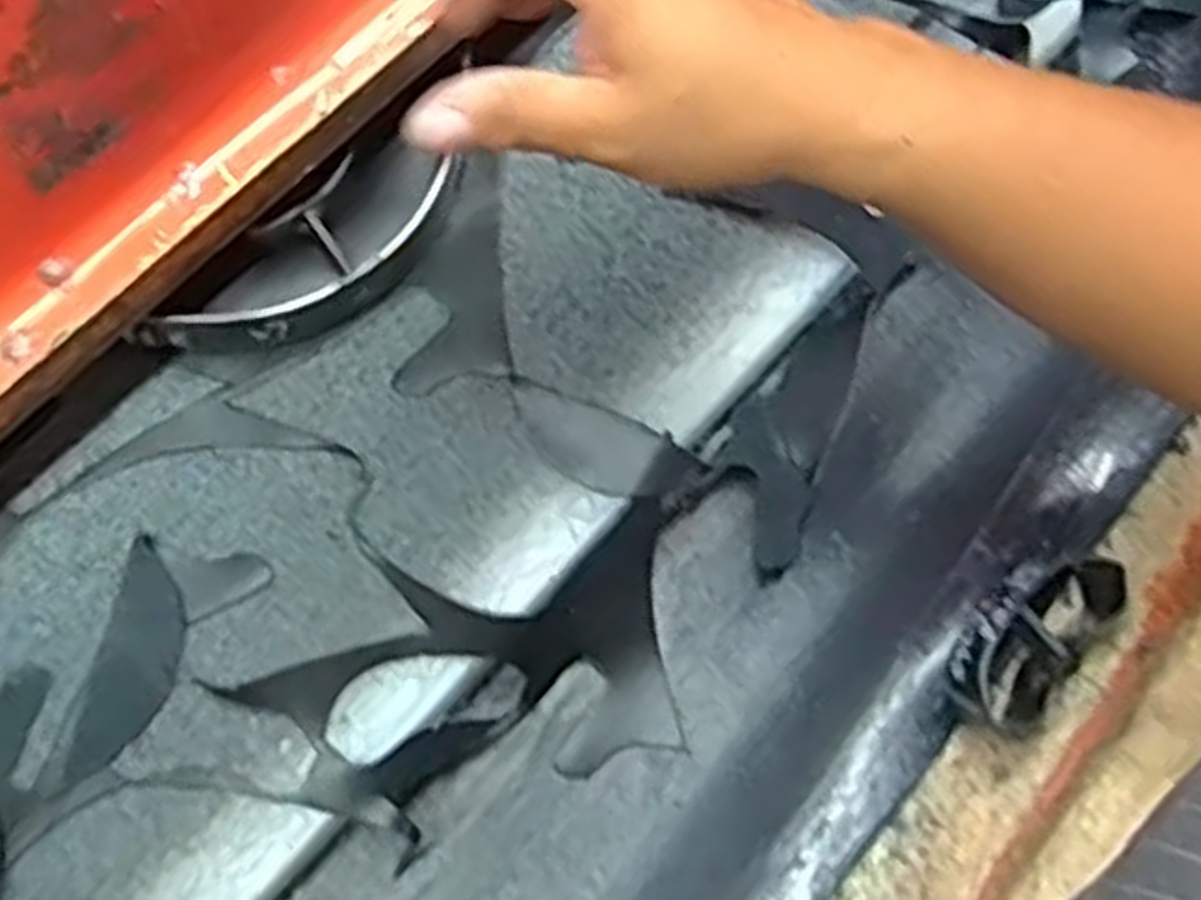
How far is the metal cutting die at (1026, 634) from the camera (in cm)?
46.7
